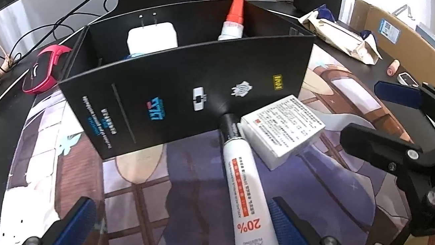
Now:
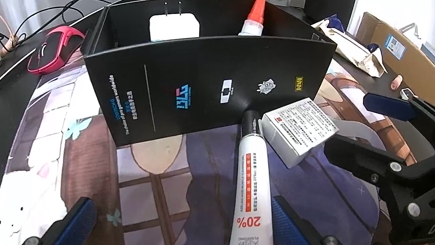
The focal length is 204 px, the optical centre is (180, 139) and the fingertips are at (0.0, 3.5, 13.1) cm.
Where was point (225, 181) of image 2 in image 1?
[203, 187]
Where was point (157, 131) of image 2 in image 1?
[138, 143]
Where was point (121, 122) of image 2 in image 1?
[102, 138]
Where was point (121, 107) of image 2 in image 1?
[99, 123]
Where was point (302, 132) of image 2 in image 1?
[283, 132]
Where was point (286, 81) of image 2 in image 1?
[263, 82]
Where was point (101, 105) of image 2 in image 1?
[82, 123]
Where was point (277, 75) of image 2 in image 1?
[253, 77]
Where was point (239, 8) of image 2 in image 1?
[217, 11]
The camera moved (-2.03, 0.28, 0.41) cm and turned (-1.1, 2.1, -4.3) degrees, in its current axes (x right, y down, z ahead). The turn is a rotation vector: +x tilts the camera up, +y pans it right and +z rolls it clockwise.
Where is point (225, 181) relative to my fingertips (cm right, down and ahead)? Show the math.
In image 1: (203, 187)
Lens distortion: small
Without the rotation = (203, 187) rotated by (1.1, -2.1, 4.3) degrees = (192, 184)
Parallax in x = 192 - 225 = -33 px
Pixels from centre = 192 - 180 = 12 px
Depth = (focal length * move right - pixels from centre * move ahead) / parallax = (204 * (-2.03) - 12 * 0.41) / (-33) = (-414.12 - 4.92) / (-33) = -419.04 / (-33) = 12.7 cm
Right of the camera = (x - centre x) * depth / focal length = (225 - 180) * 12.7 / 204 = 2.8 cm
Down from the camera = (y - centre y) * depth / focal length = (181 - 139) * 12.7 / 204 = 2.6 cm
From the fingertips = (right, down, depth) - fingertips = (2.8, 2.6, 12.7) - (0.0, 3.5, 13.1) = (2.8, -0.9, -0.4) cm
Is that point where the fingertips would close? maybe
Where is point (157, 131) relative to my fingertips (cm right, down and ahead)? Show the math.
In image 1: (138, 143)
Lens distortion: small
Without the rotation = (138, 143) rotated by (1.1, -2.1, 4.3) degrees = (130, 136)
Parallax in x = 130 - 157 = -27 px
Pixels from centre = 130 - 180 = -50 px
Depth = (focal length * move right - pixels from centre * move ahead) / parallax = (204 * (-2.03) - (-50) * 0.41) / (-27) = (-414.12 - (-20.5)) / (-27) = -393.62 / (-27) = 14.6 cm
Right of the camera = (x - centre x) * depth / focal length = (157 - 180) * 14.6 / 204 = -1.6 cm
Down from the camera = (y - centre y) * depth / focal length = (131 - 139) * 14.6 / 204 = -0.6 cm
From the fingertips = (right, down, depth) - fingertips = (-1.6, -0.6, 14.6) - (0.0, 3.5, 13.1) = (-1.6, -4.1, 1.5) cm
Is that point where the fingertips would close? no
